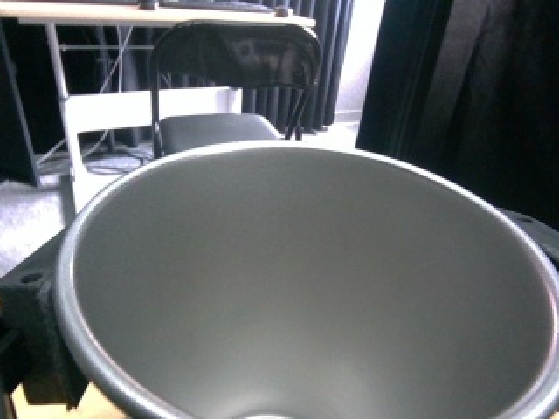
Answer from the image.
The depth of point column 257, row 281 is 11.7 centimeters.
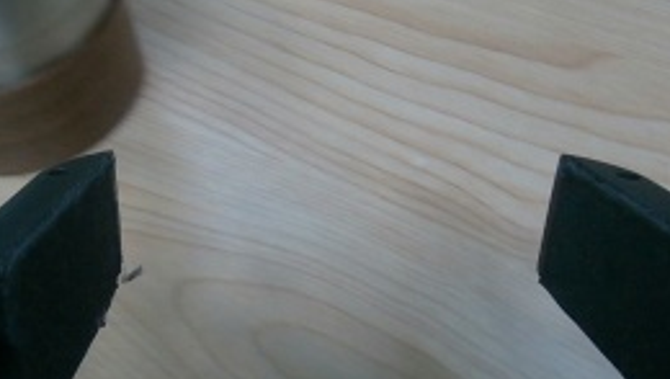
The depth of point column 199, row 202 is 14.4 centimeters.
